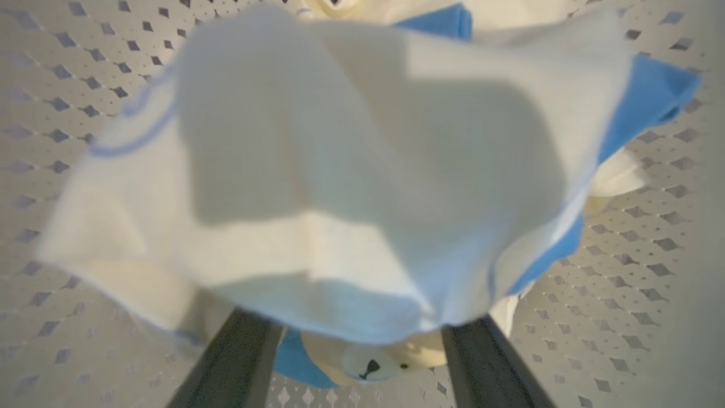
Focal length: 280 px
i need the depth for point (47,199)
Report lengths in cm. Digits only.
16.0
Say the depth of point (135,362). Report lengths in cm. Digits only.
19.5
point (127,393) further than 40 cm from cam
Nope.
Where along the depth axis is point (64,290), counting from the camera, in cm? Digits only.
17.8
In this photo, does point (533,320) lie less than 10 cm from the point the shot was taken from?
Nope.
